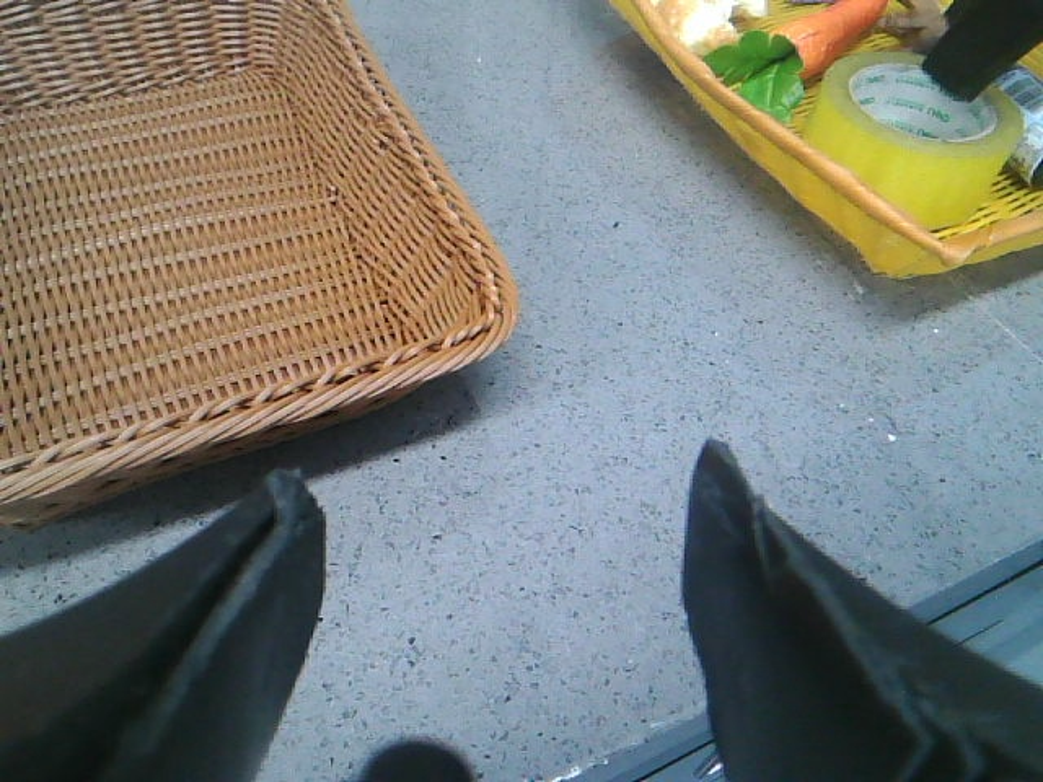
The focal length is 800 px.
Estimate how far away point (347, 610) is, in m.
0.30
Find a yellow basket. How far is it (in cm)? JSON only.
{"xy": [897, 245], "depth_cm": 38.7}
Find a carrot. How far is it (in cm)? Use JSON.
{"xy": [823, 33], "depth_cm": 53.2}
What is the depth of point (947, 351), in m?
0.41
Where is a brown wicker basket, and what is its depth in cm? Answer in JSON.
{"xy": [248, 256], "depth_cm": 39.8}
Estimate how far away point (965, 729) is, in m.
0.06
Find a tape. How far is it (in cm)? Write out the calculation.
Location: (932, 150)
Endpoints: (823, 80), (995, 177)
Apparent size = √((995 - 823)² + (177 - 80)²) = 197 px
Actual size ≈ 10.6 cm
Depth = focal length · actual size / apparent size = 800 · 10.6 / 197 = 43.0 cm
